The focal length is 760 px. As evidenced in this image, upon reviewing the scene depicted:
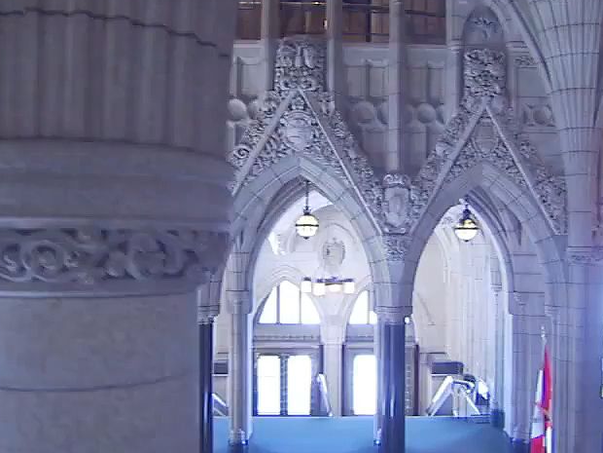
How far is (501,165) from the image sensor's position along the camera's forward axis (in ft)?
34.9

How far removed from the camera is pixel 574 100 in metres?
9.49

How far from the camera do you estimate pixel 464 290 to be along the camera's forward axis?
64.5 ft

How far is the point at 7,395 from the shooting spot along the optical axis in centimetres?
274

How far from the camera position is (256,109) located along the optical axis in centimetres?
1104

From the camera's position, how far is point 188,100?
9.43 ft

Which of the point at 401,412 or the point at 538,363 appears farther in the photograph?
the point at 538,363

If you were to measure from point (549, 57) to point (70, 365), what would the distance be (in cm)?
841

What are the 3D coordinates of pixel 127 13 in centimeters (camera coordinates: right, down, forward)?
(-59, -73, 273)

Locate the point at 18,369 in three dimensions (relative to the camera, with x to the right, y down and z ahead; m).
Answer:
(-0.94, 0.48, 2.72)

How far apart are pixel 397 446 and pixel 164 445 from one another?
8.64 metres

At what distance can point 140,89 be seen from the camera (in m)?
2.75

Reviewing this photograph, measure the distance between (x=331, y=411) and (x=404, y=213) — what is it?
35.0 feet

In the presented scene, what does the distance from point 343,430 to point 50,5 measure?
539 inches

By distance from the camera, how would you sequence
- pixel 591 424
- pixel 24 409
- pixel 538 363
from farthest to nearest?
pixel 538 363
pixel 591 424
pixel 24 409

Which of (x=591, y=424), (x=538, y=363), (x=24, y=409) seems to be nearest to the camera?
(x=24, y=409)

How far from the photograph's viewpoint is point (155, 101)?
2.77 metres

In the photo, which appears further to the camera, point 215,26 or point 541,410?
point 541,410

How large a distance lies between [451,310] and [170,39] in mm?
18694

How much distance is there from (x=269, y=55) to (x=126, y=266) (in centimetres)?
865

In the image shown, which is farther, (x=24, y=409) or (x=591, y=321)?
(x=591, y=321)

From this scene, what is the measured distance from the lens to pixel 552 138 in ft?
34.8

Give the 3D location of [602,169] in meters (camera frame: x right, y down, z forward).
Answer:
(4.31, -0.83, 10.49)
